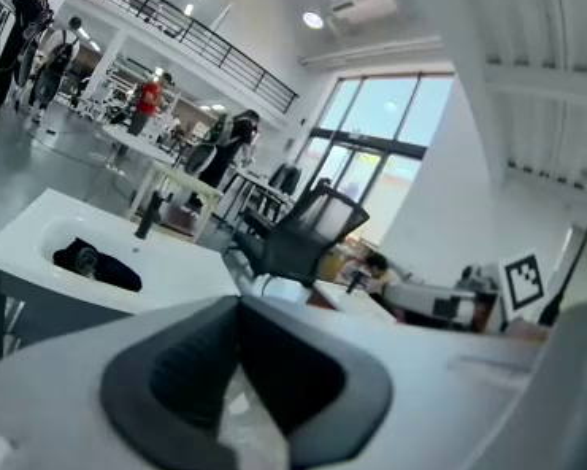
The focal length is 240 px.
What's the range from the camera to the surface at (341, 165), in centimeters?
I'd estimate 560.8 cm.

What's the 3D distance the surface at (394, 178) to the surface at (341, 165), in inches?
Around 54.3 in.

